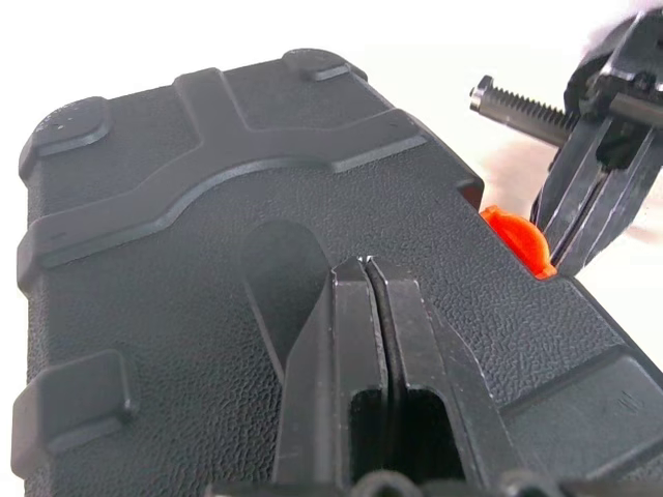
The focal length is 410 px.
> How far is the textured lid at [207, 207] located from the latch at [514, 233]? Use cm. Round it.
10
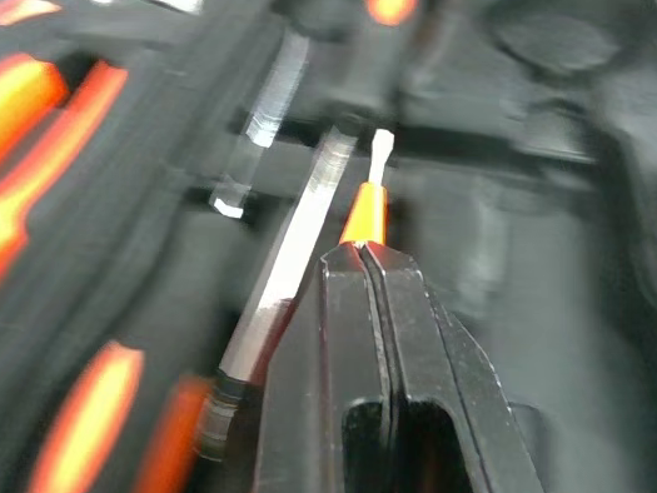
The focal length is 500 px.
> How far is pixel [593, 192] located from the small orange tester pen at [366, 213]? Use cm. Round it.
6
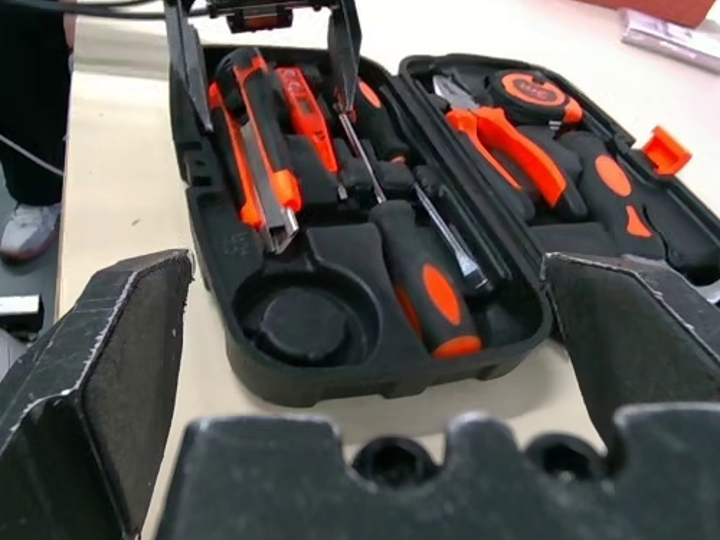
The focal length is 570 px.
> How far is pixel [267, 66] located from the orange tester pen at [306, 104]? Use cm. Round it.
3
